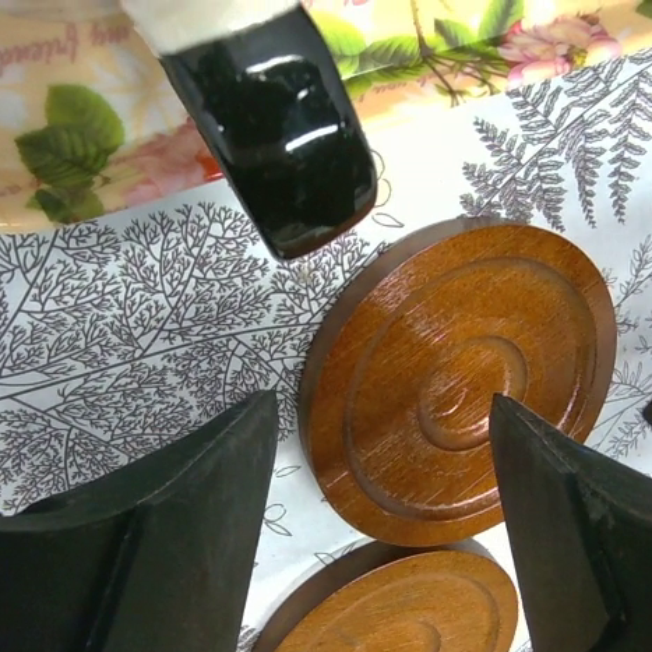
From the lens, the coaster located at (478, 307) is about 160 mm away.
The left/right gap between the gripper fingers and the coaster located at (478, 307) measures 27 mm to the right.
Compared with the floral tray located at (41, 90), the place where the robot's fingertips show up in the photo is lower.
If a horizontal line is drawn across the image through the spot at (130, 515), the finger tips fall above it.
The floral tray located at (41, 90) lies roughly 104 mm from the fingertips.
